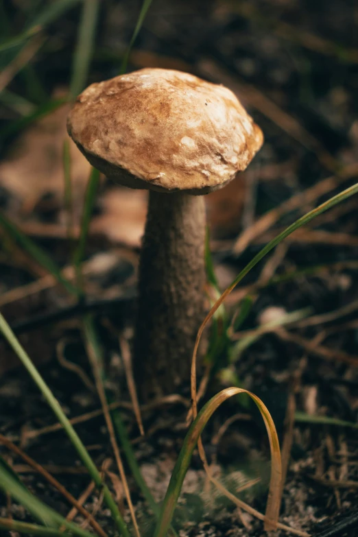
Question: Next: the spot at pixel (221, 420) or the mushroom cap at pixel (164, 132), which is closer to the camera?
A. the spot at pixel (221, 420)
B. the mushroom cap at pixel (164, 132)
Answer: B

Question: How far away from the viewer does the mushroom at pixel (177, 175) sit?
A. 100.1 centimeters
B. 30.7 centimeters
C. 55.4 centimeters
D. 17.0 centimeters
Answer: D

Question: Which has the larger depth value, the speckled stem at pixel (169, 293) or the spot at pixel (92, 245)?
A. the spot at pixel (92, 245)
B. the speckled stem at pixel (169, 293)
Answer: A

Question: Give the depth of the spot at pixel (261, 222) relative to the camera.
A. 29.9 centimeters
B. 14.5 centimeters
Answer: A

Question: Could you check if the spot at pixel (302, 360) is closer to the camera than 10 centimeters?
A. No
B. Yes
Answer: A

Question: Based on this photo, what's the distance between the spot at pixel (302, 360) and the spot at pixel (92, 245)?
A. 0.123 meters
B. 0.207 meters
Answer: A

